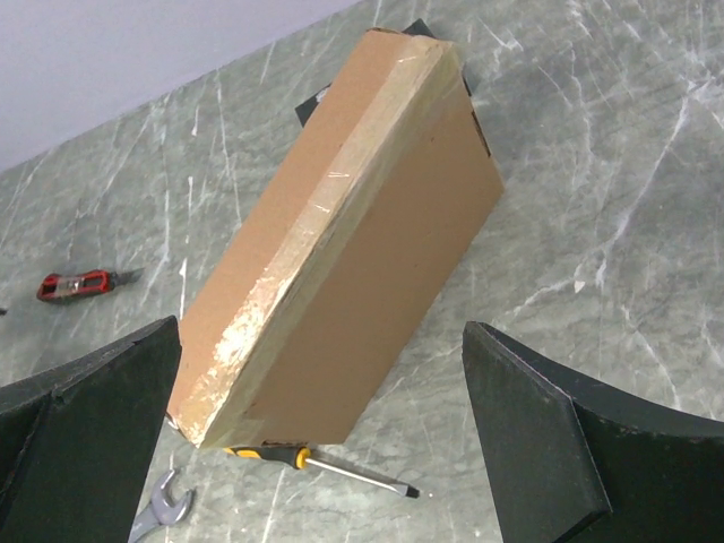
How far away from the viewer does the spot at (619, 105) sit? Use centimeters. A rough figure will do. Close to 41 cm.
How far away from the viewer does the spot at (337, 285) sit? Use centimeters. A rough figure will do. Close to 29 cm.
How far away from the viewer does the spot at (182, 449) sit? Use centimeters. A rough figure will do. Close to 49 cm.
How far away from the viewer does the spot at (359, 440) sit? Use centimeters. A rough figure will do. Close to 41 cm.
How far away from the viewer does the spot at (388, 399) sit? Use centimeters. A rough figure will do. Close to 41 cm.
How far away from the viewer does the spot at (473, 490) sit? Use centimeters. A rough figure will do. Close to 36 cm.
